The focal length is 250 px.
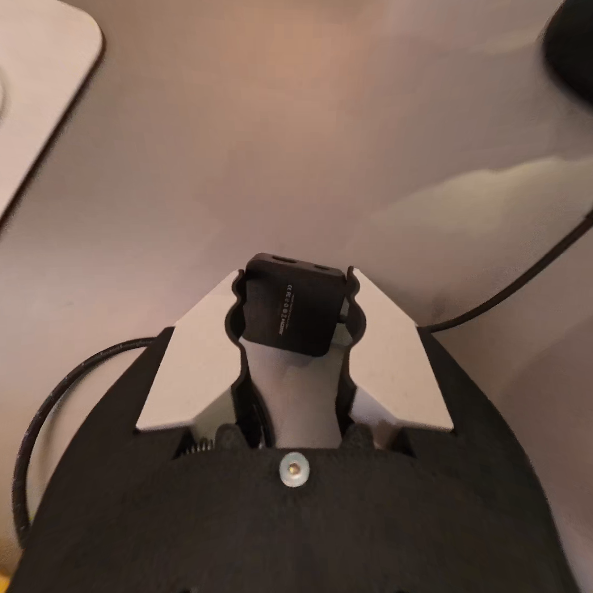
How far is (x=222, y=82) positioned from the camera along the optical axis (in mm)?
199

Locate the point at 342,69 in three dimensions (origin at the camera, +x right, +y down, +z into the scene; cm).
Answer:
(3.6, -17.9, 19.6)

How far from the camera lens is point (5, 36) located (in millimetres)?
204

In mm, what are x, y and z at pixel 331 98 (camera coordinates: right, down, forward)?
(27, -155, 195)

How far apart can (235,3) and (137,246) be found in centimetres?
21.6

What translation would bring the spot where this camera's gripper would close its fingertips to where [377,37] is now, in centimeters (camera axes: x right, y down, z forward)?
(6.5, -19.1, 4.6)

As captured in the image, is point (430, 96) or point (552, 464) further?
point (430, 96)

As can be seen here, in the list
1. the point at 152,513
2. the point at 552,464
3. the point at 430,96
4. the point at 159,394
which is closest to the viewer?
the point at 152,513

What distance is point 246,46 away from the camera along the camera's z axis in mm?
201

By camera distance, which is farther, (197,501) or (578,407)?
(578,407)

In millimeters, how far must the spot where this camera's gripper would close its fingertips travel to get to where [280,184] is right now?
81

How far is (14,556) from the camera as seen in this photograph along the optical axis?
0.169 meters

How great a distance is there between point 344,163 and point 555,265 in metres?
0.168

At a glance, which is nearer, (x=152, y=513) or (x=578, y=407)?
(x=152, y=513)

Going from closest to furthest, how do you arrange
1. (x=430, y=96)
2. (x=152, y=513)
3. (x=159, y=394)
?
(x=152, y=513) → (x=159, y=394) → (x=430, y=96)

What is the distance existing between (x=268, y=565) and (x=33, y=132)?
308 mm

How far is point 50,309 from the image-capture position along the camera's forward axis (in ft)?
0.611

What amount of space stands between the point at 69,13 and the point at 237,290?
11.52 inches

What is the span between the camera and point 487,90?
0.191 metres

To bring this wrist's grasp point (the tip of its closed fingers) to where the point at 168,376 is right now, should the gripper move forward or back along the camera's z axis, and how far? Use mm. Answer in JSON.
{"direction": "back", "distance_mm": 79}

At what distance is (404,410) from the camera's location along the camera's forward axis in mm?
64

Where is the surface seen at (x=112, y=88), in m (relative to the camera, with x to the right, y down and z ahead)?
(-0.149, -0.169, 0.202)

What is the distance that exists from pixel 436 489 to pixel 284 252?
0.522 ft

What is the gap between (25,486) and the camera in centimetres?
16.9

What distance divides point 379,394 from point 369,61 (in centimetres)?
25.0

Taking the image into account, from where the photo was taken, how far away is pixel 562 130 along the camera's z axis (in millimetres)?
186

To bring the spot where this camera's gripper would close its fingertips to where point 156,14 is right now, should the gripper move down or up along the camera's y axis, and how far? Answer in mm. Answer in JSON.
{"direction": "up", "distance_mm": 218}
